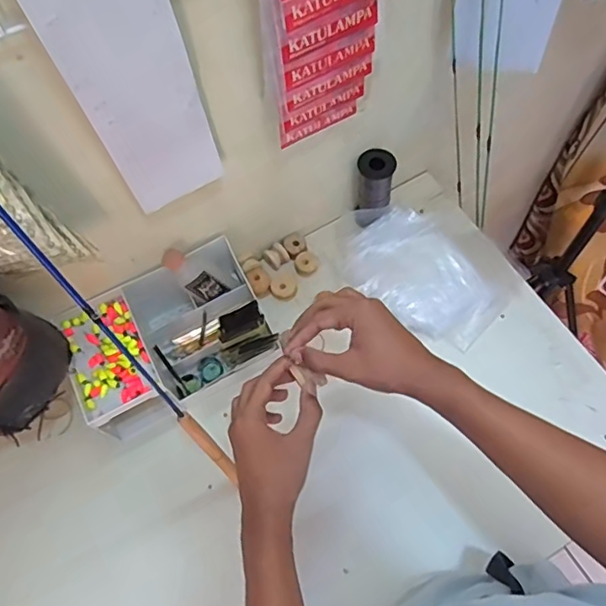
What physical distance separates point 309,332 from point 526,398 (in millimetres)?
338

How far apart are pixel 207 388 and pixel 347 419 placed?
0.177m

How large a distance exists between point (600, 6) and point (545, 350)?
468 millimetres

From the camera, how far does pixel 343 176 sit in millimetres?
743

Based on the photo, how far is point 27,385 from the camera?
0.566 metres

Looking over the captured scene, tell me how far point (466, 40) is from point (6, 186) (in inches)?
18.24

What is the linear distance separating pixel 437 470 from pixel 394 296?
218 millimetres

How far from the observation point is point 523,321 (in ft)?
2.325

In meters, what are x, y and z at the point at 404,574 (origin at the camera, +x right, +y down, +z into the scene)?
(0.110, 0.294, 0.601)

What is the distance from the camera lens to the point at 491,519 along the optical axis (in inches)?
23.77

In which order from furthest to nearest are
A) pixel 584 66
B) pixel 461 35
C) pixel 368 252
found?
pixel 584 66 → pixel 368 252 → pixel 461 35

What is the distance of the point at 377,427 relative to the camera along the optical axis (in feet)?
2.202

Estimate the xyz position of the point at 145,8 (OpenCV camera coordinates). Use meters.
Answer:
(-0.112, -0.209, 0.389)

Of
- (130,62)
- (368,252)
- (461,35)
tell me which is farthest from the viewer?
(368,252)

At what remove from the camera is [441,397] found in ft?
1.464

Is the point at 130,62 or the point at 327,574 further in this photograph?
the point at 327,574

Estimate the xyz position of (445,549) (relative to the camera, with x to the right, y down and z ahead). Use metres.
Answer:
(0.156, 0.269, 0.605)

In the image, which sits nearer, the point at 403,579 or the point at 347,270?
the point at 403,579

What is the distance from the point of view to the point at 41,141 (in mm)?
465

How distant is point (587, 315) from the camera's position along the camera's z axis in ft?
3.891

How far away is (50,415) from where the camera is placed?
697mm

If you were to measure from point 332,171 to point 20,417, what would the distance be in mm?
473

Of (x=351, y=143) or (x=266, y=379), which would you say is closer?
(x=266, y=379)
